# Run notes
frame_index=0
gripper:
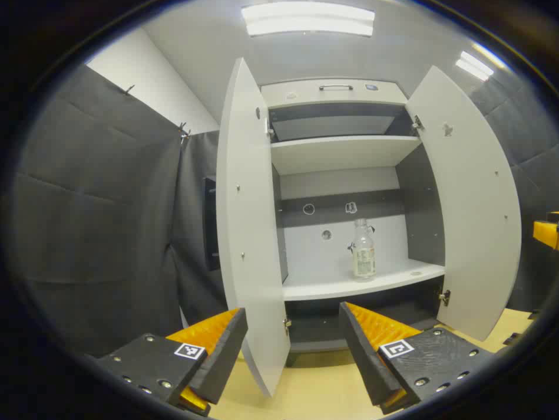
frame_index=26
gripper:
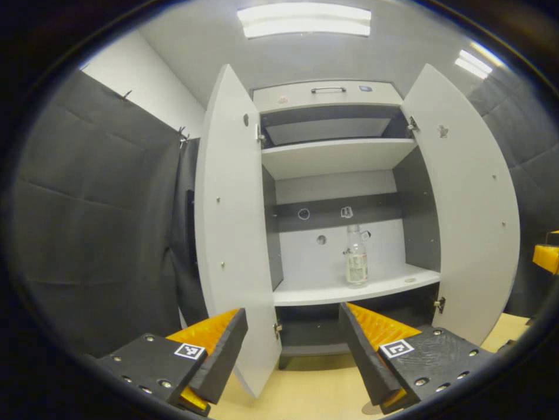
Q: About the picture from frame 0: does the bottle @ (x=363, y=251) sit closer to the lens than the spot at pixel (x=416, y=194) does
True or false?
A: True.
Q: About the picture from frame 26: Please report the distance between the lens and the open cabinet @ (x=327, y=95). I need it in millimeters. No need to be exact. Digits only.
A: 508
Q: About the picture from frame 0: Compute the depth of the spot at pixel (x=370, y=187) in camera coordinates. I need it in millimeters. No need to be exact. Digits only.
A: 718
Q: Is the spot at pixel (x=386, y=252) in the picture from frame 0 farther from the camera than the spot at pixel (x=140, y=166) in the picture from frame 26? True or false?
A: False.
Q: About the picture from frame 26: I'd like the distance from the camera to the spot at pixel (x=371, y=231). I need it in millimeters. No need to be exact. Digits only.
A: 689
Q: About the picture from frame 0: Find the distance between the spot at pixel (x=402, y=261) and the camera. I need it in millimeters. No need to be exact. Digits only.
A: 631
